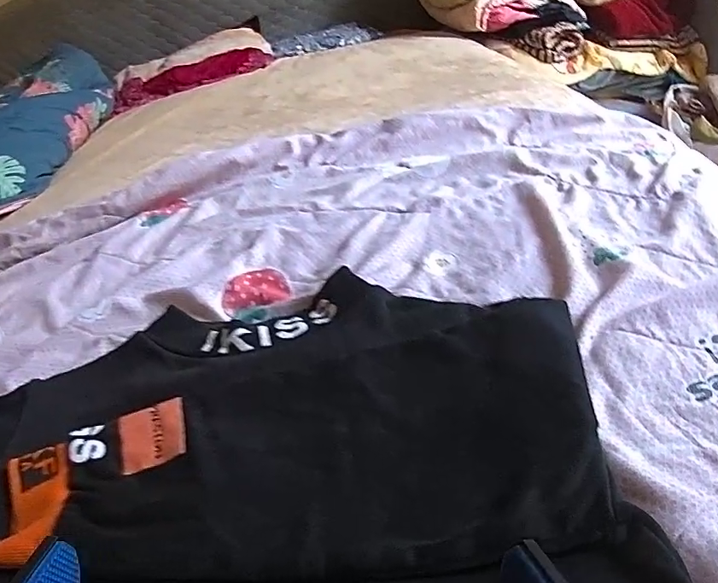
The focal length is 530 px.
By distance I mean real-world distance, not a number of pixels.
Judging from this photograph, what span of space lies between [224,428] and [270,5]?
6.131ft

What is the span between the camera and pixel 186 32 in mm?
1730

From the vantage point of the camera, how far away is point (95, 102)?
1.256m

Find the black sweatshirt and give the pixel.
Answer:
[337,438]

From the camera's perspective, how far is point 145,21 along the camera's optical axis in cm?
168.6

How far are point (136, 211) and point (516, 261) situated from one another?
0.442 m

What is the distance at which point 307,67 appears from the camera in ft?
4.488

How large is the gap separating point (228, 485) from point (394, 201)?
0.345 metres

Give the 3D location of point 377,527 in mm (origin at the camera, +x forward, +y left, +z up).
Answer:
(220, -10, -106)

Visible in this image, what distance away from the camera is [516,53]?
1.388m

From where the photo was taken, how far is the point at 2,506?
0.253 metres

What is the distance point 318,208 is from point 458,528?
15.00 inches

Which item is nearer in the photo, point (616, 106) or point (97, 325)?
point (97, 325)

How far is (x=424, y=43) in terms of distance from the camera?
1.429 metres

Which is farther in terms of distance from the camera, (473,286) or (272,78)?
(272,78)

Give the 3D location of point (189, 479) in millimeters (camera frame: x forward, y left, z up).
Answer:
(247, 87, -95)

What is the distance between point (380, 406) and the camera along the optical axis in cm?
28.0

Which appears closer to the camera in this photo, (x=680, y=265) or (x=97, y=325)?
(x=680, y=265)

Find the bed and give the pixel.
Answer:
[465, 199]
